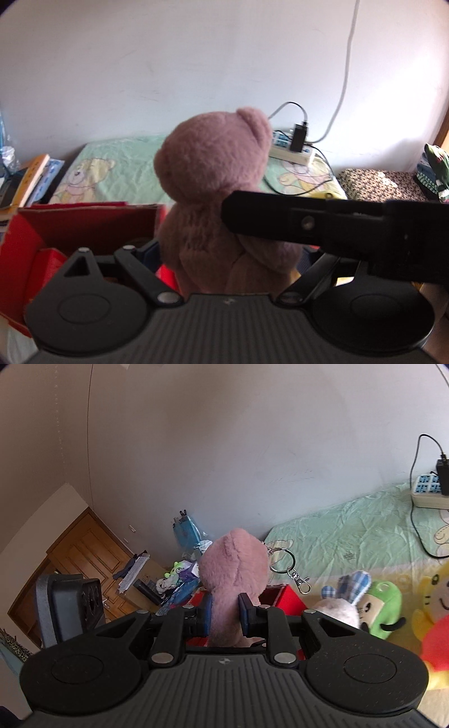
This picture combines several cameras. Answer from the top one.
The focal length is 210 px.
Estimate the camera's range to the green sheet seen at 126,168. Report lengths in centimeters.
I'd say 48.8 centimeters.
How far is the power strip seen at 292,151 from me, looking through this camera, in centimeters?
Around 53.8 centimeters.
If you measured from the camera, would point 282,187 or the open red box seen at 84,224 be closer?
The open red box seen at 84,224 is closest.
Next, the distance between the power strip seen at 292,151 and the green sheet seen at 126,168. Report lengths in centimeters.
43.7 centimeters
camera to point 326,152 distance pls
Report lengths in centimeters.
Maybe 77.3 centimeters.
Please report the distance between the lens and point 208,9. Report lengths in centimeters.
Looks like 41.5 centimeters.
